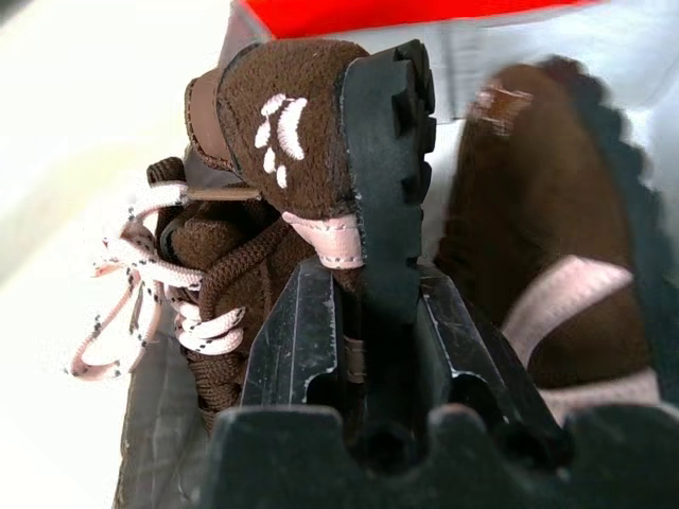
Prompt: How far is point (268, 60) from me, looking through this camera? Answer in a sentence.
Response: In camera coordinates, point (268, 60) has a depth of 0.075 meters.

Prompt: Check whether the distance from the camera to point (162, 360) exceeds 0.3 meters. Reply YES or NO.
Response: NO.

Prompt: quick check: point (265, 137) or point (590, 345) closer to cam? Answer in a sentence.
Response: Of point (590, 345) and point (265, 137), the one nearer the lens is point (265, 137).

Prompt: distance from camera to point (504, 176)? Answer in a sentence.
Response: The camera sees point (504, 176) at a depth of 0.126 meters.

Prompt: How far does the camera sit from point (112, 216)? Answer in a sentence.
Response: In camera coordinates, point (112, 216) has a depth of 0.105 meters.

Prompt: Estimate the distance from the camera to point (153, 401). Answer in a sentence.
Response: The distance between the camera and point (153, 401) comes out to 0.127 meters.

